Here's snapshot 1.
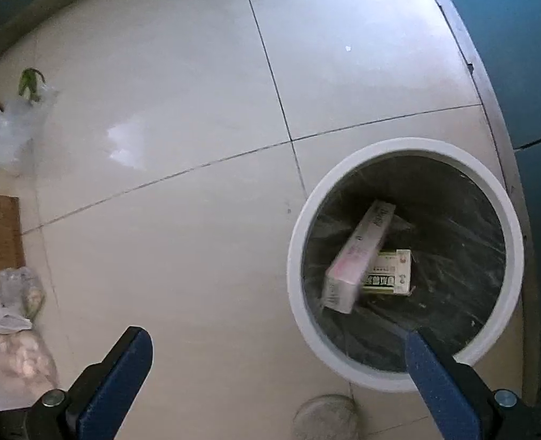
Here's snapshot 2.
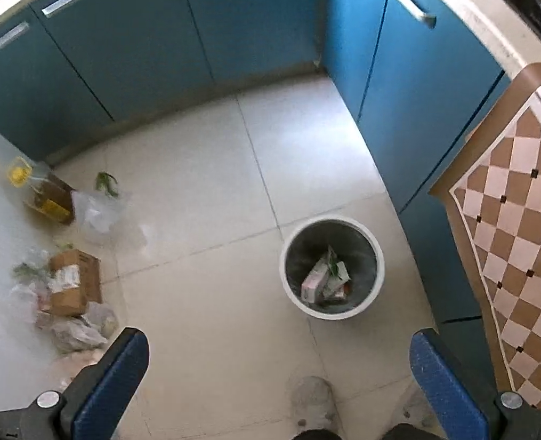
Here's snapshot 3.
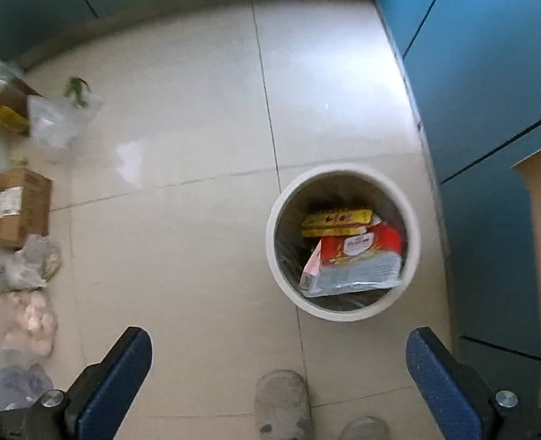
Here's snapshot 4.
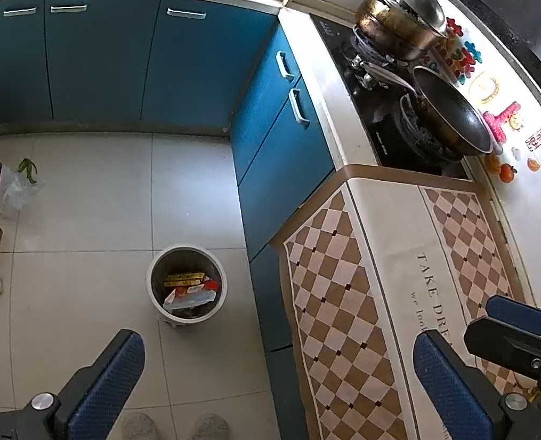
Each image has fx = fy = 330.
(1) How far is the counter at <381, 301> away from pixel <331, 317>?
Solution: roughly 142 millimetres
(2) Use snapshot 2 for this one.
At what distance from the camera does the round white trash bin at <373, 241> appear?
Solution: roughly 735 millimetres
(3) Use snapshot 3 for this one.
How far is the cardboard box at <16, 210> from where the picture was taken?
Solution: roughly 627 millimetres
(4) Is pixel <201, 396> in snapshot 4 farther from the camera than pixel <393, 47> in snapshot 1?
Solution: yes
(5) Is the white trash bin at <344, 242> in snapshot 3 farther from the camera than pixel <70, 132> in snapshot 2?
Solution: no
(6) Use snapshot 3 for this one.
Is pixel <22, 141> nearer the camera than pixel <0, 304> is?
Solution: no
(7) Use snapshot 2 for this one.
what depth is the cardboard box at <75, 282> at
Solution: roughly 867 millimetres
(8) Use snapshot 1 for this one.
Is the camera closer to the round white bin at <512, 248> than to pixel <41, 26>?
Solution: yes
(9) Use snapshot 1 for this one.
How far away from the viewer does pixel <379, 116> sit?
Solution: roughly 555 millimetres
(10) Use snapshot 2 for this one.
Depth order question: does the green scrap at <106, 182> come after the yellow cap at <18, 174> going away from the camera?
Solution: yes
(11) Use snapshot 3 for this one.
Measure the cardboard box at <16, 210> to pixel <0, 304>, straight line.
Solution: roughly 277 millimetres
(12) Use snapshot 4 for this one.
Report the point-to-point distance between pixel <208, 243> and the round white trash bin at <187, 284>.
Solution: roughly 290 millimetres
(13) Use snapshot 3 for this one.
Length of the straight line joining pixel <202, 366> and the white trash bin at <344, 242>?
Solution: roughly 444 millimetres
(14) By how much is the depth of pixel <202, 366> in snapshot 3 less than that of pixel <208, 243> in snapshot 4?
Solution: 571 millimetres
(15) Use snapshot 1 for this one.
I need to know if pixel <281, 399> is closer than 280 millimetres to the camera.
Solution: no
